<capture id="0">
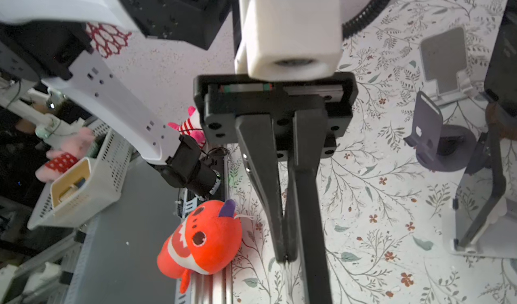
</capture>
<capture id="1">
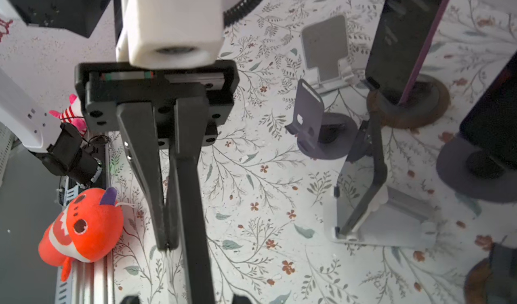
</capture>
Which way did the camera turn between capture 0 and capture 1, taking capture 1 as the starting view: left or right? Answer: left
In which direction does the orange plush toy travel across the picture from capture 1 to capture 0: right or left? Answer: right
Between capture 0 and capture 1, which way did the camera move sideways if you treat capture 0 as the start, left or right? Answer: right
